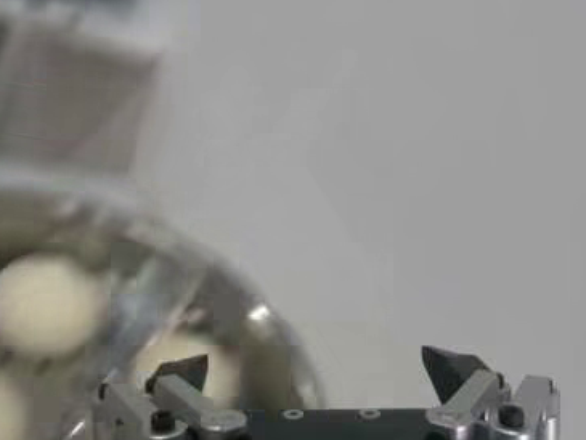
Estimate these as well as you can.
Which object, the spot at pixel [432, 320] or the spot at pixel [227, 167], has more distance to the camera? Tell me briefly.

I think the spot at pixel [227, 167].

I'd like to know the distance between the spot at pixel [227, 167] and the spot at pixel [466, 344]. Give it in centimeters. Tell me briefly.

Straight line: 40.7 cm.

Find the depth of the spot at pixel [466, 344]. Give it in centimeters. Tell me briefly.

About 48.9 cm from the camera.

